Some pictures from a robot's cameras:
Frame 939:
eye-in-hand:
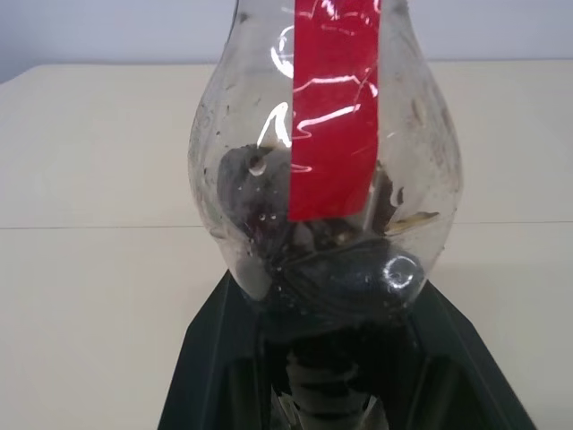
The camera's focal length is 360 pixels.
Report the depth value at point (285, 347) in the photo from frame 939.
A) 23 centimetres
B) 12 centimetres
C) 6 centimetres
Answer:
C)
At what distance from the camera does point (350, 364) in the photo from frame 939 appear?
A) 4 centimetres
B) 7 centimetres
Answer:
B)
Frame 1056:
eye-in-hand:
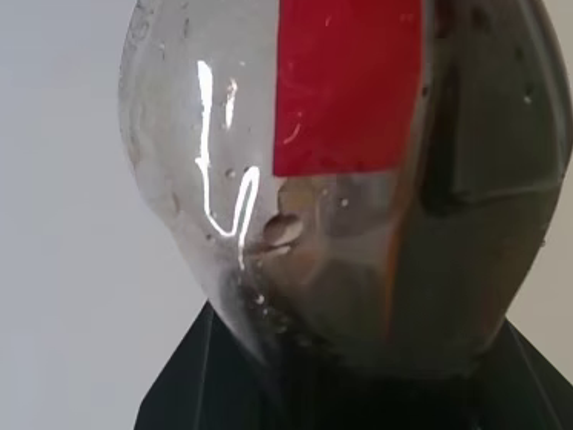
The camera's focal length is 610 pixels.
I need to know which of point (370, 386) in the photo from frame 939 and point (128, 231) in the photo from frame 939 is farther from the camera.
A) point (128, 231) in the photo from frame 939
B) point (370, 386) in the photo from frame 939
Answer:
A)
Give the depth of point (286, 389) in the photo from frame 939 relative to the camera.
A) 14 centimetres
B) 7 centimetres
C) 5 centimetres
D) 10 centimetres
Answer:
B)
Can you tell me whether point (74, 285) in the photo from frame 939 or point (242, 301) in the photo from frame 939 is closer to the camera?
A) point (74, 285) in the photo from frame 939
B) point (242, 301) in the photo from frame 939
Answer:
B)
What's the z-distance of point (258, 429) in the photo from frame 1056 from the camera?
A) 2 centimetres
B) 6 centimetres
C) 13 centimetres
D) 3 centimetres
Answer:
B)
